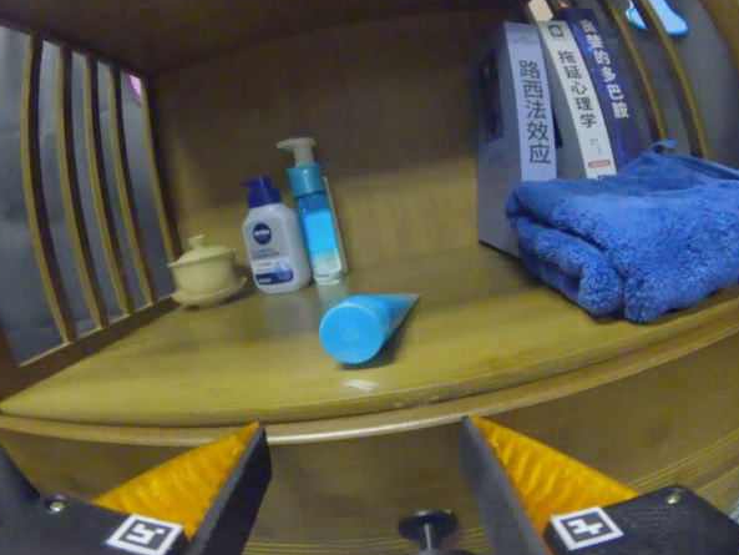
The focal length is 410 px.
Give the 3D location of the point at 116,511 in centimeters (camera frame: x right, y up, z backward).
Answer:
(-5.9, -6.3, -6.5)

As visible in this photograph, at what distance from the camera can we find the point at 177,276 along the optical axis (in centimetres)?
41.8

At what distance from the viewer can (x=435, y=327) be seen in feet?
0.739

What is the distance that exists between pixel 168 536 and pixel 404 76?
0.541 metres

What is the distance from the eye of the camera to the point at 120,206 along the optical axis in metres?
0.393

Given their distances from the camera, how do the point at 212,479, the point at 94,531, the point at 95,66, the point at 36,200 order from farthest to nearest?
1. the point at 95,66
2. the point at 36,200
3. the point at 212,479
4. the point at 94,531

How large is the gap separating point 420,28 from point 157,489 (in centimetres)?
58.6

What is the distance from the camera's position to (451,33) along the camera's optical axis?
1.458 feet

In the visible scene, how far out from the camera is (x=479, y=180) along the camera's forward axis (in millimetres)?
479

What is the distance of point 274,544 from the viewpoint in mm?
162

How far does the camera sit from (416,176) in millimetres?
486

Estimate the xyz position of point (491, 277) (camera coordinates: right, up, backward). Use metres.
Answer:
(0.098, 0.000, -0.317)

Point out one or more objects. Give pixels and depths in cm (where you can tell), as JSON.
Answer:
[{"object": "wooden cabinet", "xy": [359, 183], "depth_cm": 48.9}, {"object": "counter", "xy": [209, 377], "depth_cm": 20.5}, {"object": "drawer knob", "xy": [430, 533]}, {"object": "folded blue towel", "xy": [658, 233], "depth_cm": 15.0}]

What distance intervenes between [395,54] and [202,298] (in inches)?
16.45

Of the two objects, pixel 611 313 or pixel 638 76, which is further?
pixel 638 76

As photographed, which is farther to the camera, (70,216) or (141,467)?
(70,216)

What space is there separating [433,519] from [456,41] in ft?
1.877

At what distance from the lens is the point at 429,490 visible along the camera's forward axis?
149mm
